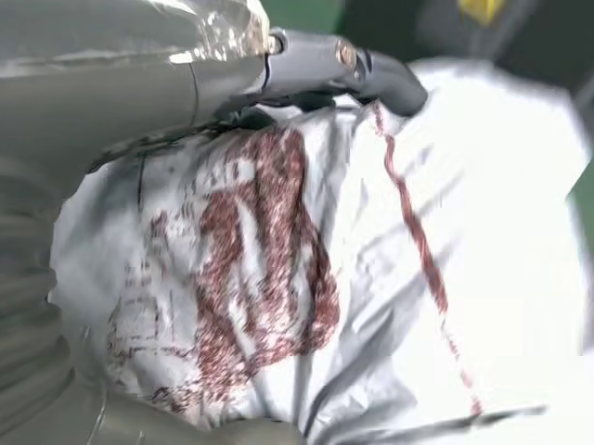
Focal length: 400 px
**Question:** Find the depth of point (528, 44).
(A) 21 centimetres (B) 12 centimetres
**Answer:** A

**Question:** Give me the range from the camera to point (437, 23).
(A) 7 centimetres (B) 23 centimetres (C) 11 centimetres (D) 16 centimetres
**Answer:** B

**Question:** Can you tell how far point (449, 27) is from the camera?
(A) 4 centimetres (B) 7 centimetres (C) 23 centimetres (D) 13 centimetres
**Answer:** C

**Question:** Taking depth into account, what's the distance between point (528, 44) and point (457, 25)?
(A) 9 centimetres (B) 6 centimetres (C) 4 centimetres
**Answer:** C

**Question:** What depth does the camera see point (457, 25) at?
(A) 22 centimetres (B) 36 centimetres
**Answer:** A

